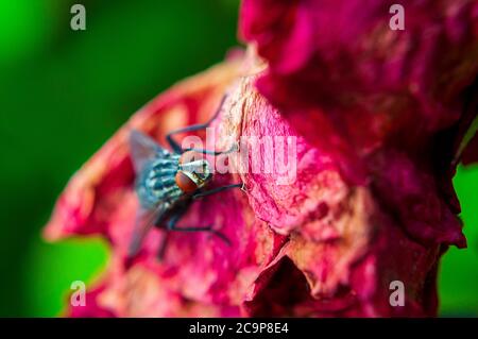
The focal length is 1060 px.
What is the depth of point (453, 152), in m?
0.055
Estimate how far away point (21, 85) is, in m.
0.090
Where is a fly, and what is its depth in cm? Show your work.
Pixel: (169, 183)
Endpoints: (133, 256), (223, 99)
Apparent size = sqrt((223 - 133)^2 + (256 - 99)^2) = 181 px
Physical size ≈ 1.2 cm
Distance = focal length * physical size / apparent size = 1060 * 1.2 / 181 = 7.0 cm
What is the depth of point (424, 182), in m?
0.054
